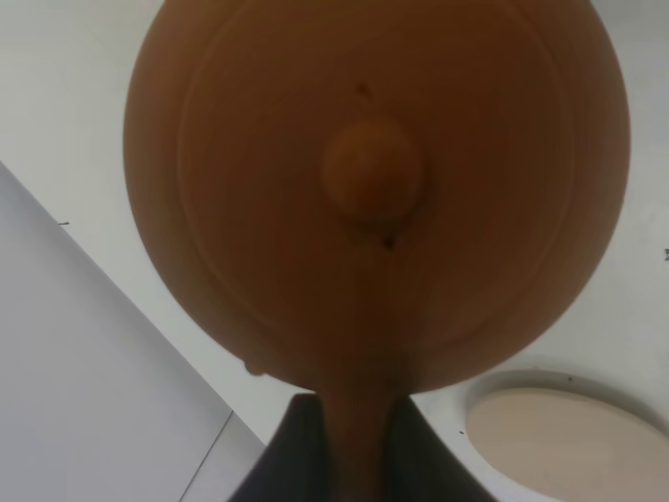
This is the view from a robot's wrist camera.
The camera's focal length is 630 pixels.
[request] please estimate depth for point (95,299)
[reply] About 38.6 cm.
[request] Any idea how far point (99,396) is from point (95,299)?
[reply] 6.0 cm or so.
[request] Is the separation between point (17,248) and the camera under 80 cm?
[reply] yes
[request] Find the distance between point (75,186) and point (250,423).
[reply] They're about 20.9 cm apart.
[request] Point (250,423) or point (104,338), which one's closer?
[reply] Point (104,338) is nearer the lens.
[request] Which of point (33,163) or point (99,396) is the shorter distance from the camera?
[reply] Point (33,163) is nearer the lens.
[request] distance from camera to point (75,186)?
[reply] 33.8 cm, roughly.
